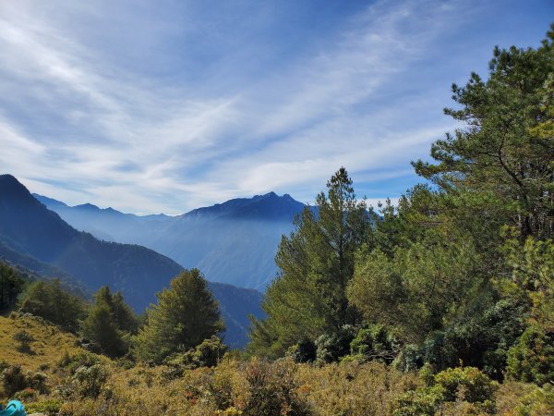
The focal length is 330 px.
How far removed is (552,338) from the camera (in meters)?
9.50

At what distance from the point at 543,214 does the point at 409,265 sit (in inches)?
196

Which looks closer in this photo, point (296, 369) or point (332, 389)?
point (332, 389)

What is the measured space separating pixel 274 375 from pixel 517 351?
24.2 ft

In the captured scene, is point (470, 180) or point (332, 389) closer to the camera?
point (332, 389)

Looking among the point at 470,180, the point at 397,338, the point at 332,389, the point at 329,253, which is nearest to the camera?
the point at 332,389

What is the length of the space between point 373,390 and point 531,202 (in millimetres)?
7818

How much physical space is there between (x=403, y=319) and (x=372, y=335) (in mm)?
3899

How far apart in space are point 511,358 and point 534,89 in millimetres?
8576

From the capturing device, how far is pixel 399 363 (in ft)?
45.2

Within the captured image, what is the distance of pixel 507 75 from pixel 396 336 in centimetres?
1184

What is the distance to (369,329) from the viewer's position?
58.6ft

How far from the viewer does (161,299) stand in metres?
32.2

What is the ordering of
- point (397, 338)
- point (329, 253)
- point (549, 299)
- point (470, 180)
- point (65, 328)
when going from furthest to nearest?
point (65, 328) > point (329, 253) > point (397, 338) > point (470, 180) > point (549, 299)

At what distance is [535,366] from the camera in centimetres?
941

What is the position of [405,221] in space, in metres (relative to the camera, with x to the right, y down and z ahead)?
(7.68, 0.80, 19.94)

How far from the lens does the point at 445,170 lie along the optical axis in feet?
43.1

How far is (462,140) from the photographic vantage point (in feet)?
38.3

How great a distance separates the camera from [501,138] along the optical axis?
10.5m

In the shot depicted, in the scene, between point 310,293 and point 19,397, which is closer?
point 19,397

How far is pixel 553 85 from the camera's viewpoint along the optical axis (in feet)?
18.4

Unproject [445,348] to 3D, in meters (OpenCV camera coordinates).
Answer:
(6.08, 5.05, 12.06)

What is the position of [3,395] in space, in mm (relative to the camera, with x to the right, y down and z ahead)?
(-12901, 8811, 15750)
